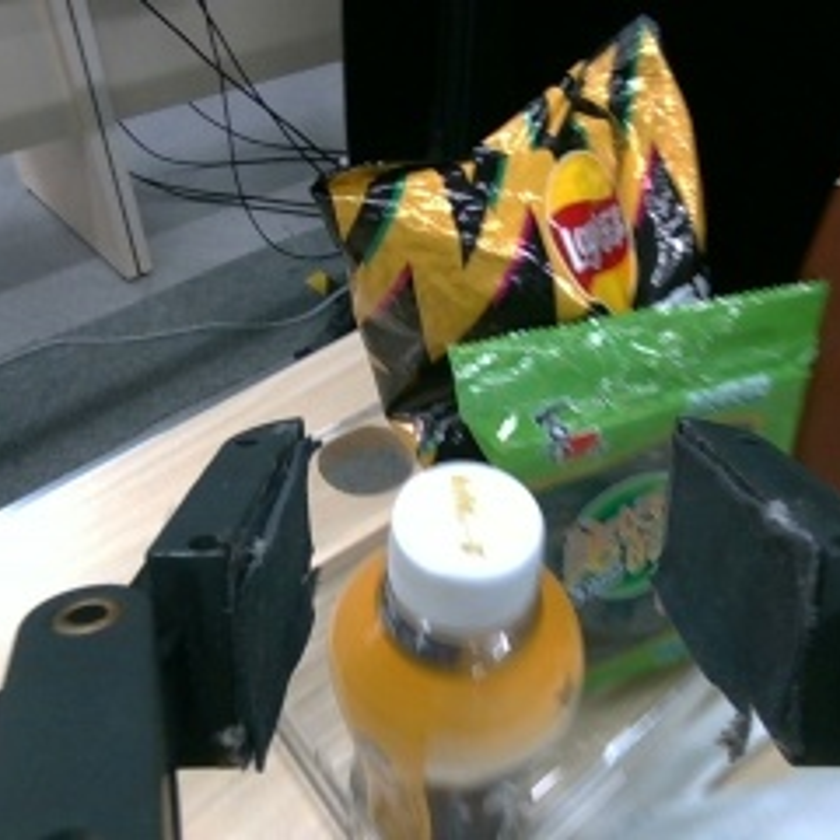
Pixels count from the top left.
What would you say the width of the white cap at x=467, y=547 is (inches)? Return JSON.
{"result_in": 1.1}
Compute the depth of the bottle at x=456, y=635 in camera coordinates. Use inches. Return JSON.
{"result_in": 5.9}
